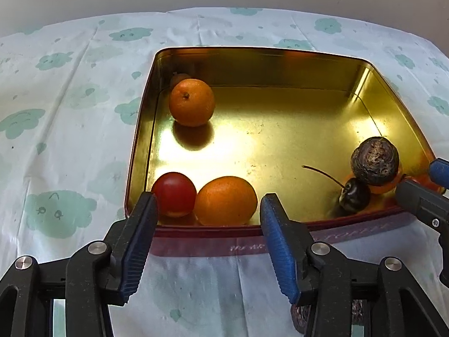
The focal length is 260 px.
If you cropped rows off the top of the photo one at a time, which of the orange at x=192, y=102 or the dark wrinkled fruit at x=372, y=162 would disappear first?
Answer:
The orange.
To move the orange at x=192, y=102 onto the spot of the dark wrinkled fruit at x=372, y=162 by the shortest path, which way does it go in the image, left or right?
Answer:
Right.
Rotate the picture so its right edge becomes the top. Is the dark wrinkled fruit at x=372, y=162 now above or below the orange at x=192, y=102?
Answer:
Above.
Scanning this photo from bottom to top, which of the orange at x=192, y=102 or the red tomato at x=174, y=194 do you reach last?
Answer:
The orange.
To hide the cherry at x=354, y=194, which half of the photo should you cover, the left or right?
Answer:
Right.
